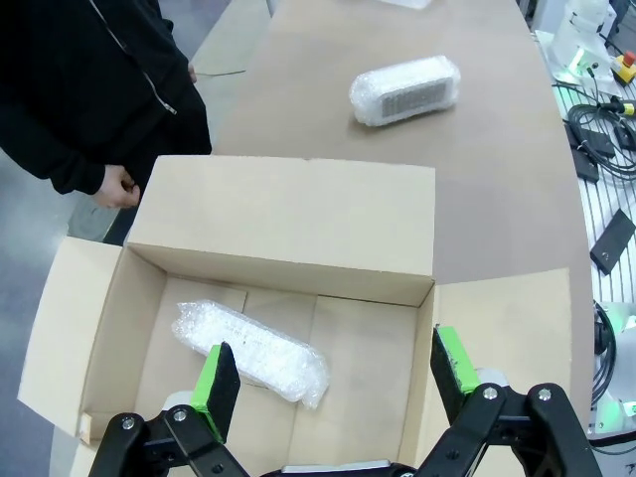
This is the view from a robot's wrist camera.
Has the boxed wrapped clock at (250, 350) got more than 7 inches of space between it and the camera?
yes
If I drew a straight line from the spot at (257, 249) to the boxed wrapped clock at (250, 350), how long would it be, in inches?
4.0
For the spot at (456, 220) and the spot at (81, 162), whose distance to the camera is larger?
spot at (81, 162)
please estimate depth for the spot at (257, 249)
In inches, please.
14.2
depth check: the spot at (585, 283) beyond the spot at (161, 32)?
no
